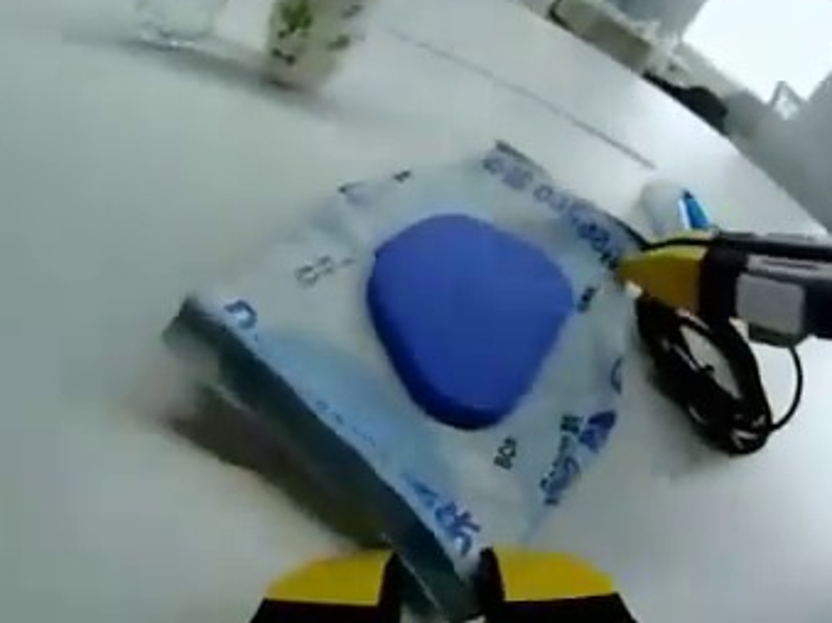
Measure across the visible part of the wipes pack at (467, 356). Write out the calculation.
True span ~ 13.0 cm
Edge pixels: (315, 210), (584, 468)
Span in pixels = sqrt((584 - 315)**2 + (468 - 210)**2) = 373 px
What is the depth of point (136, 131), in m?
0.184
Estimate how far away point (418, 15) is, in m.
0.472
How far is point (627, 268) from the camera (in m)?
0.247
